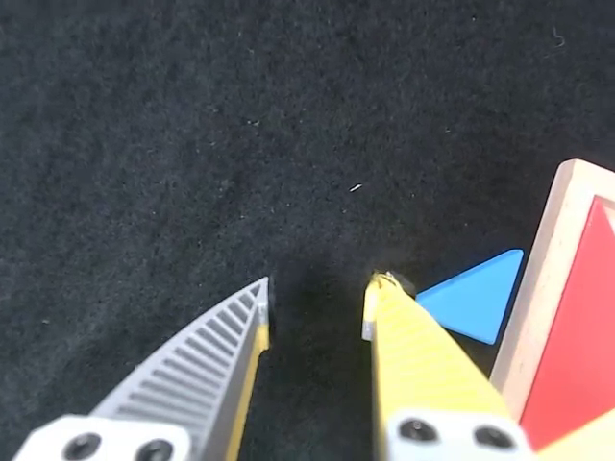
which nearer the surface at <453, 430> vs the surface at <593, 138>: The surface at <453, 430>.
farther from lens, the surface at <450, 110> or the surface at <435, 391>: The surface at <450, 110>.
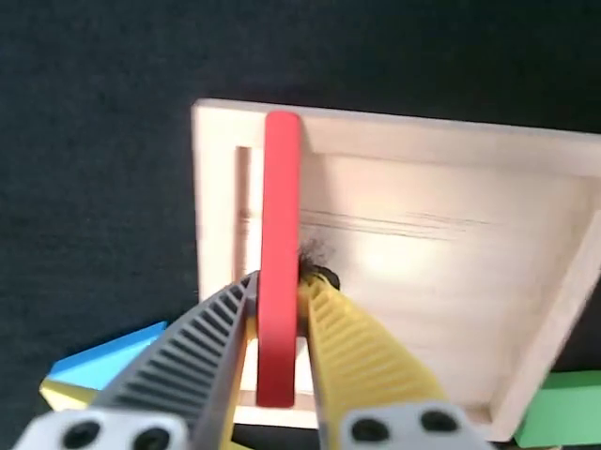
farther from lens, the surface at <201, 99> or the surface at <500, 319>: The surface at <500, 319>.
